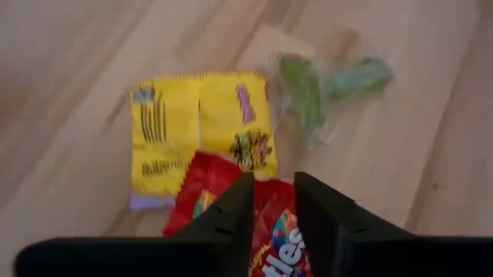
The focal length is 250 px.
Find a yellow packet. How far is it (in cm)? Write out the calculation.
Pixel: (235, 116)
Edges: (201, 127), (269, 124)
Size in the image = sqrt((269 - 201)**2 + (127 - 124)**2) = 68 px
True size ~ 4.0 cm
Distance = focal length * true size / size in the image = 250 * 4.0 / 68 = 14.7 cm
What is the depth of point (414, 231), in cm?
14.6
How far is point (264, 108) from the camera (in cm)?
14.8
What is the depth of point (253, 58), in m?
0.162
